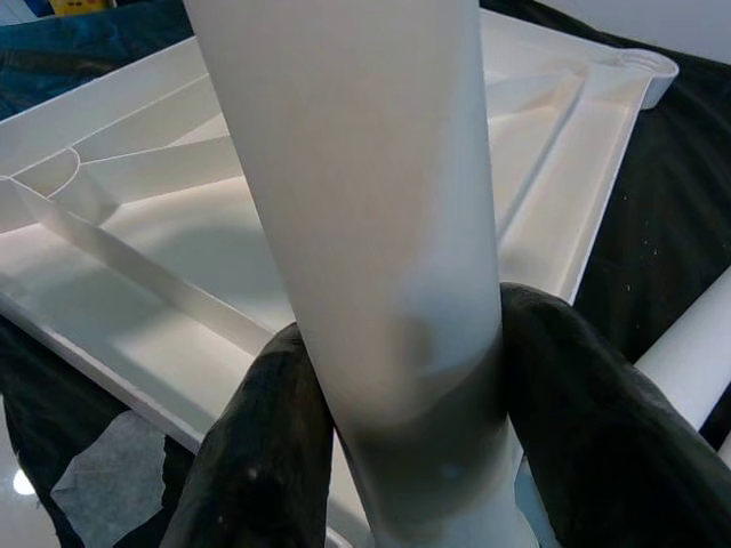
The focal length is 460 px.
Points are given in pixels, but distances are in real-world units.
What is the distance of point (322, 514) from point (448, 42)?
0.230ft

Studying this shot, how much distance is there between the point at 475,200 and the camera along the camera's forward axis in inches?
2.53

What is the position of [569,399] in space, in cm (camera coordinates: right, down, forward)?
(2.8, 1.8, 6.2)

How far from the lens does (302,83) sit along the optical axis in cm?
5.6

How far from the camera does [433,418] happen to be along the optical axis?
0.235ft

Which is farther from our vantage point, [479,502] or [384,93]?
[479,502]

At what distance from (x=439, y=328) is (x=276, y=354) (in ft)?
0.084

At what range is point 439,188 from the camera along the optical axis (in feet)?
0.198

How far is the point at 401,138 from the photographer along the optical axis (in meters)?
0.058

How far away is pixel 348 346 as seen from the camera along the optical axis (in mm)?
67

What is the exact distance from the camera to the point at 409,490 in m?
0.079

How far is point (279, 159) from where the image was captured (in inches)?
2.33

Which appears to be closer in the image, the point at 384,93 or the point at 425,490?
the point at 384,93

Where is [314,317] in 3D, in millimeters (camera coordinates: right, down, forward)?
(-7, 7, 68)

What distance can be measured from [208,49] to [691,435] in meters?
0.077

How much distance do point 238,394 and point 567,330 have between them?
49 millimetres

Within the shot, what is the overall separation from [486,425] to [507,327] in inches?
0.68

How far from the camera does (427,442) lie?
7.4 centimetres

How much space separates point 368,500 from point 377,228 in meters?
0.056

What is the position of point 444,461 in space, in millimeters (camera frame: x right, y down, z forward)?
(13, 32, 76)
